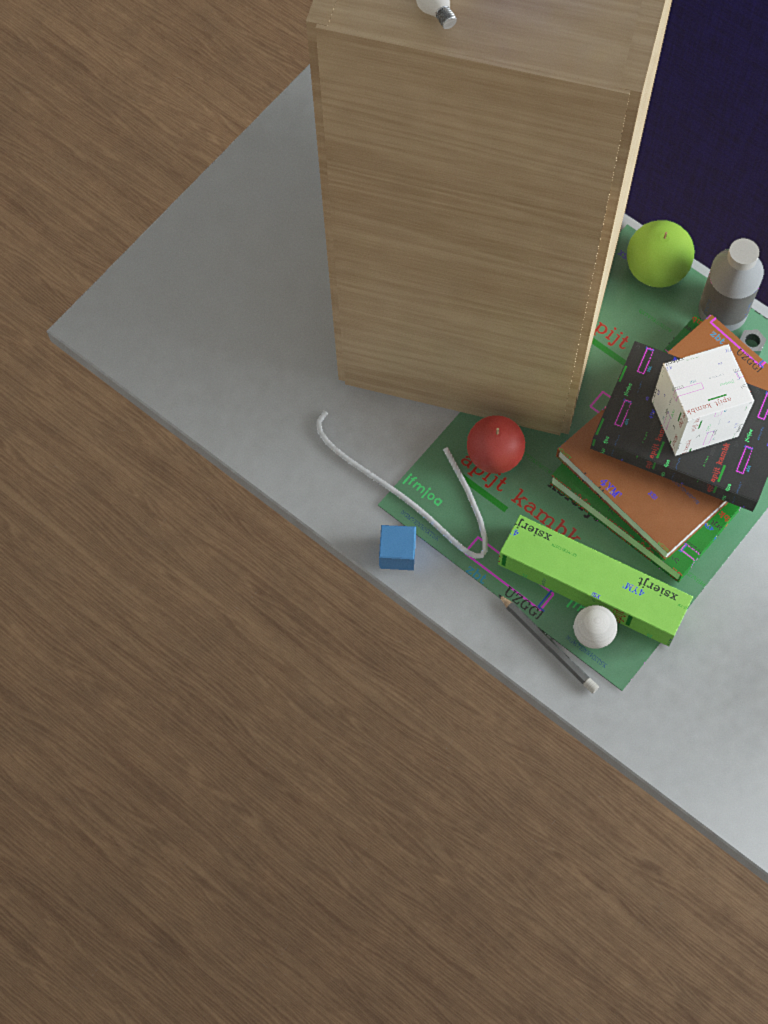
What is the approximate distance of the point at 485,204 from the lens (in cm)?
136.4

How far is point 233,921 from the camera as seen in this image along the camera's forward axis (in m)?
2.480

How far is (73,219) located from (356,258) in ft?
5.128

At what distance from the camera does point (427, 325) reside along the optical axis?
5.203ft

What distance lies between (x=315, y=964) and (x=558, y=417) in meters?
1.122

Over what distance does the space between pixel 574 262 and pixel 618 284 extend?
40.0cm

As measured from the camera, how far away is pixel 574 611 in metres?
1.658

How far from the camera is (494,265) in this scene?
1.450m

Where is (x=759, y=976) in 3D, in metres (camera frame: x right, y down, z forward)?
(0.558, 0.690, 2.439)

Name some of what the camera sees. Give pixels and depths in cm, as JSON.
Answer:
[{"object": "book", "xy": [653, 452], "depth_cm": 164.8}, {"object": "bulb", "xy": [438, 11], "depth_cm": 119.3}]

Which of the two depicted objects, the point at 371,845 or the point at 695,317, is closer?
the point at 695,317

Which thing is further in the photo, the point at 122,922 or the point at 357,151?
the point at 122,922

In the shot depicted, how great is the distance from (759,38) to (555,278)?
1.911 feet

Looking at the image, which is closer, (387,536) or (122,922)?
(387,536)

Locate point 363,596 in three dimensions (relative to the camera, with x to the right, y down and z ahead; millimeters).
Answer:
(-33, 138, 2670)

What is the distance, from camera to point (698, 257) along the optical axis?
7.458 ft

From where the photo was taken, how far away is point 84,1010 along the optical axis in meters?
2.435

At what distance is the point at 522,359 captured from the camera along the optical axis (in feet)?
5.242
